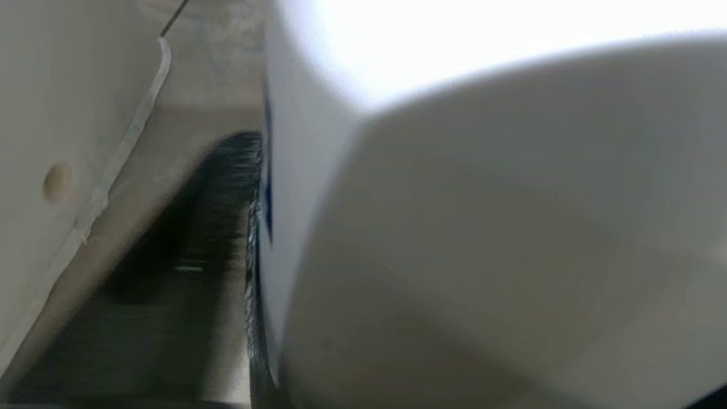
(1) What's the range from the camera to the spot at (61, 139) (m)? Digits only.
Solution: 0.260
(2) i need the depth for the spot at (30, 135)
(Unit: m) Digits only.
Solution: 0.239
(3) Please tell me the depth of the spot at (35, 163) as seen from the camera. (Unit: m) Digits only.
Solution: 0.246
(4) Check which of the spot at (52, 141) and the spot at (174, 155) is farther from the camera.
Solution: spot at (174, 155)
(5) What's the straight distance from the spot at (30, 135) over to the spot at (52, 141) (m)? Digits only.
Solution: 0.015
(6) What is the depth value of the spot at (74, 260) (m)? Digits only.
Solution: 0.273
